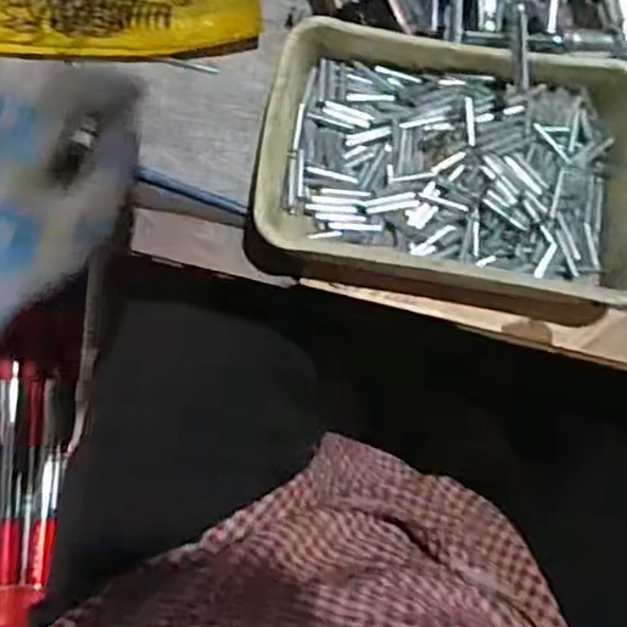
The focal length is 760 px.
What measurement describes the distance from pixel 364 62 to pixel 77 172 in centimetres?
19.8

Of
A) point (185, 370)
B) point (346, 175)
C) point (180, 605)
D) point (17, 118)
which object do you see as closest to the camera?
point (17, 118)

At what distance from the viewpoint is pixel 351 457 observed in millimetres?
630

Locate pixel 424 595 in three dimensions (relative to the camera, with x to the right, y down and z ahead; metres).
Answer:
(0.056, 0.142, 0.436)

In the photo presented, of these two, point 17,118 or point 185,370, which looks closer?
point 17,118

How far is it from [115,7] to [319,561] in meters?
0.348

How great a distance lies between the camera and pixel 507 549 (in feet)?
1.920

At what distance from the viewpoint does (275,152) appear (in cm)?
39.9

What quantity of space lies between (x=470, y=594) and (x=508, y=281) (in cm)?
18.2

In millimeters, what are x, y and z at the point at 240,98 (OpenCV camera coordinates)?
(-44, -130, 442)

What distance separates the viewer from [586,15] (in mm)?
468

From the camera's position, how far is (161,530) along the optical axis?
0.540 metres

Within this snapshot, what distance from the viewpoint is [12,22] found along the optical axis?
428 mm

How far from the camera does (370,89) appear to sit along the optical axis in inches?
17.30

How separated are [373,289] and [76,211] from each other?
0.175 metres

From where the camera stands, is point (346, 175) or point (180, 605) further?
point (346, 175)

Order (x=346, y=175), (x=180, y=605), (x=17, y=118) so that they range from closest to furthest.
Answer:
(x=17, y=118) < (x=180, y=605) < (x=346, y=175)

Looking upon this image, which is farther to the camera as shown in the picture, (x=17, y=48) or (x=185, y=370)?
(x=185, y=370)

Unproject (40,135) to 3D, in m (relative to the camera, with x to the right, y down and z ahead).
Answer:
(-0.114, -0.074, 0.304)

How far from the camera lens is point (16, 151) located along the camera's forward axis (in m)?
0.303

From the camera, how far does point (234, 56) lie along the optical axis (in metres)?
0.445

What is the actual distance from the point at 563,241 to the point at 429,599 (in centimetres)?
20.2

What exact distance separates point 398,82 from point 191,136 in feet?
0.417
